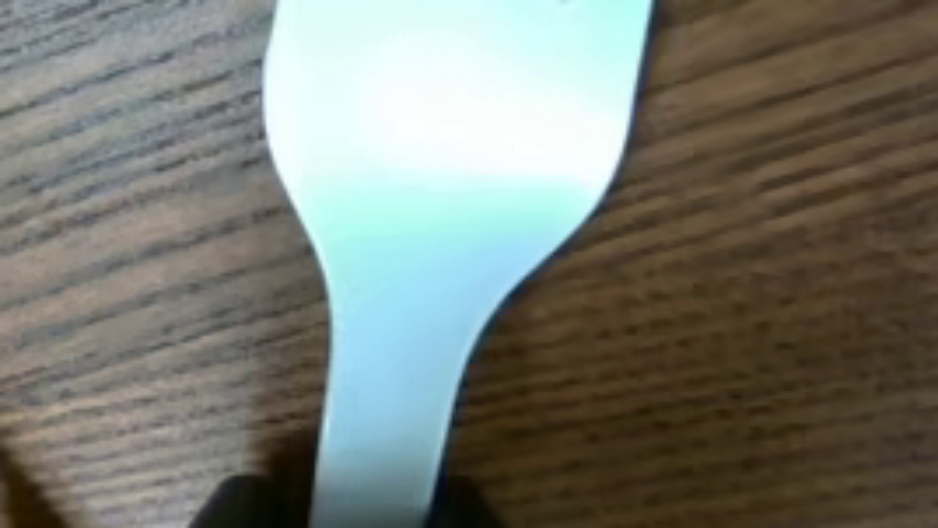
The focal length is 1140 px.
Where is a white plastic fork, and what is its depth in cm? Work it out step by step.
Pixel: (446, 78)
Endpoints: (263, 81), (625, 145)
Size in pixels = sqrt((625 - 263)^2 + (145 - 81)^2) = 368 px
Actual size: about 2.8 cm
Depth = focal length * actual size / size in pixels = 1140 * 2.8 / 368 = 8.7 cm
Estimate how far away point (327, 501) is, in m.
0.095
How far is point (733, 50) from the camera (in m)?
0.085
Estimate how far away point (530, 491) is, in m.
0.096
